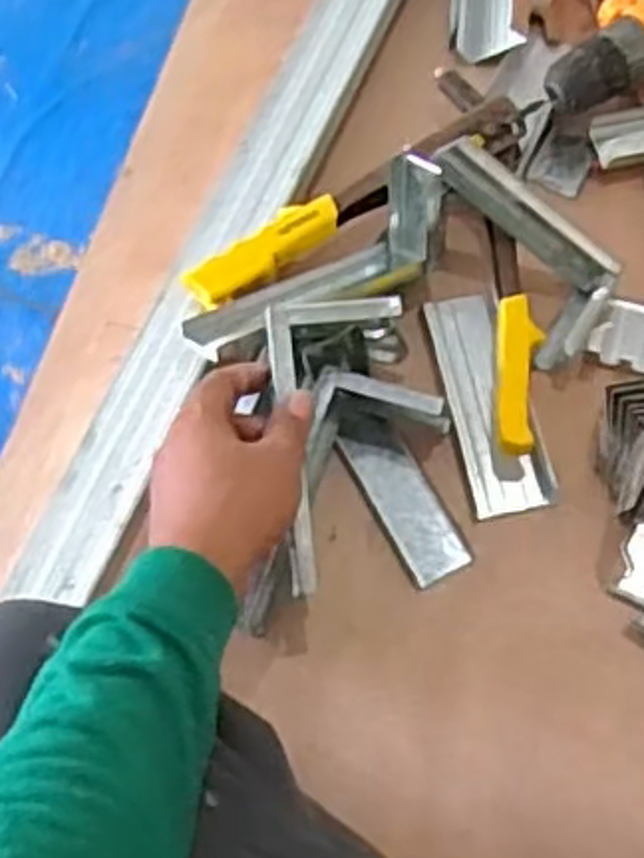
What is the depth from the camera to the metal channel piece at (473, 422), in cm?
71.4
